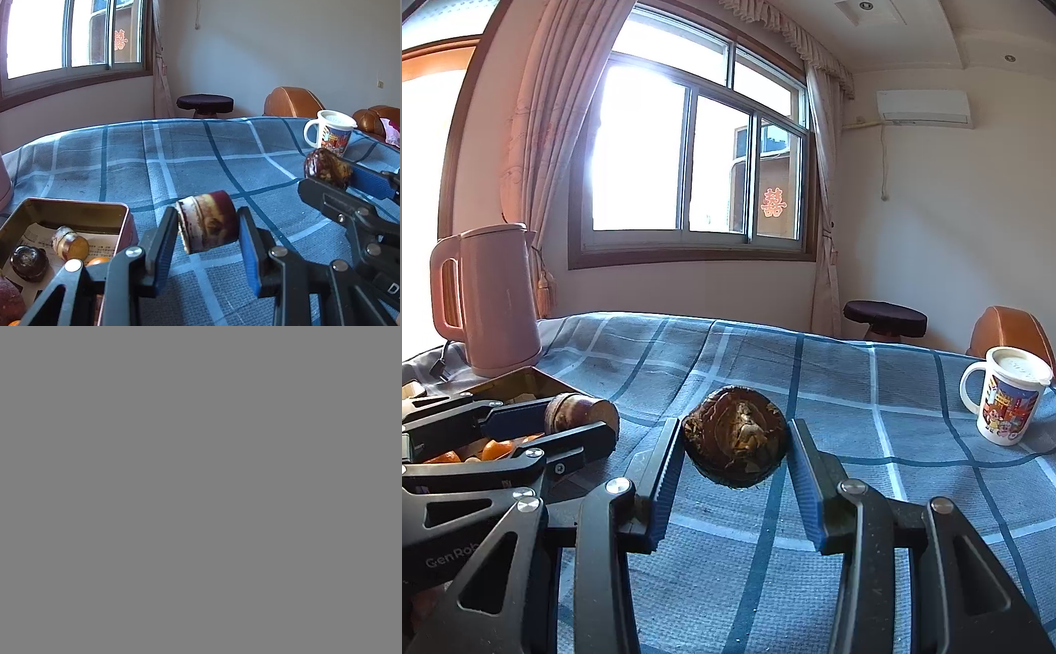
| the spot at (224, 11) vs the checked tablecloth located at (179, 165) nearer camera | The checked tablecloth located at (179, 165) |
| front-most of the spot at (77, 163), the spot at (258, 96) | The spot at (77, 163) |
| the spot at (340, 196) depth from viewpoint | 0.097m |
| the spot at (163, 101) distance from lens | 2.337m |
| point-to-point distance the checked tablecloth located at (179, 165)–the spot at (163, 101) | 2.148m |
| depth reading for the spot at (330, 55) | 1.894m |
